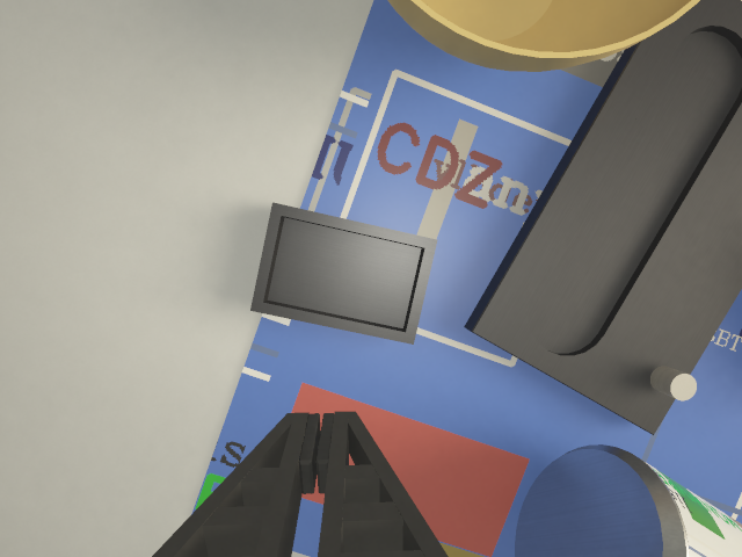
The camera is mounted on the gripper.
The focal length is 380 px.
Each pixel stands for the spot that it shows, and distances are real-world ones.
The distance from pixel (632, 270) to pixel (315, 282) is 141 millimeters.
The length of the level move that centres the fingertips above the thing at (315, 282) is 29 millimeters.
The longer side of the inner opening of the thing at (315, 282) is 61 millimeters.
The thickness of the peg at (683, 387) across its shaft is 12 millimeters.
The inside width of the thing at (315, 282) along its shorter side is 36 millimeters.
